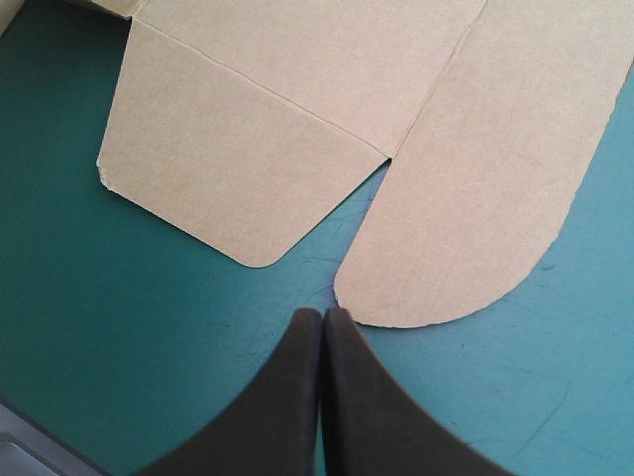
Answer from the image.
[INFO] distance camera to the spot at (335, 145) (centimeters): 25.3
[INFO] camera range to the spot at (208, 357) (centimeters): 26.0
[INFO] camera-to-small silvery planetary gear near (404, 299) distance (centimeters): No small silvery planetary gear visible
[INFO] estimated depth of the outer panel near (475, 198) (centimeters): 24.0
